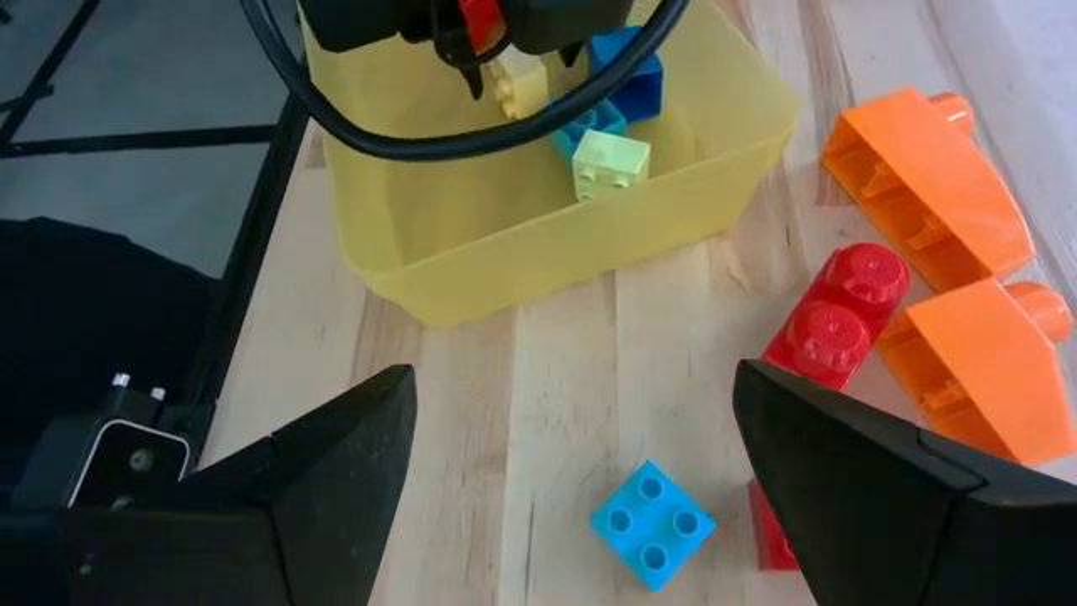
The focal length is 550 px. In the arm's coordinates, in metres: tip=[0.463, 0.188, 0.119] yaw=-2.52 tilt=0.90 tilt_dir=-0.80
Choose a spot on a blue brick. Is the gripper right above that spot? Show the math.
Blue brick: pixel (653, 522)
Going straight down, the gripper lands at: (620, 491)
Error right in the picture ≈ 0.011 m
Error up in the picture ≈ -0.010 m
Picture right, in the arm's axes = (cos(yaw), sin(yaw)) = (cos(-2.52), sin(-2.52)) = (-0.813, -0.582)
Picture up, in the arm's axes = (-sin(yaw), cos(yaw)) = (0.582, -0.813)
Move = error right · picture right + error up · picture up = 0.011 · (-0.813, -0.582) + (-0.010) · (0.582, -0.813) = (-0.015, 0.002) m
New position = tip + move = (0.463, 0.188) + (-0.015, 0.002) = (0.448, 0.190) m
Distance to move = √((-0.015)² + 0.002²) = 0.015 m
Lined up (within 0.02 m)? 0.015 < 0.02, so yes
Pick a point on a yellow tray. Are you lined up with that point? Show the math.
Yellow tray: pixel (556, 219)
Going straight down, the gripper lands at: (620, 491)
Error right in the picture ≈ -0.014 m
Error up in the picture ≈ 0.094 m
Picture right, in the arm's axes = (cos(yaw), sin(yaw)) = (cos(-2.52), sin(-2.52)) = (-0.813, -0.582)
Picture up, in the arm's axes = (-sin(yaw), cos(yaw)) = (0.582, -0.813)
Move = error right · picture right + error up · picture up = -0.014 · (-0.813, -0.582) + 0.094 · (0.582, -0.813) = (0.066, -0.068) m
New position = tip + move = (0.463, 0.188) + (0.066, -0.068) = (0.529, 0.120) m
Distance to move = √(0.066² + (-0.068)²) = 0.095 m
Lined up (within 0.02 m)? 0.095 ≥ 0.02, so no
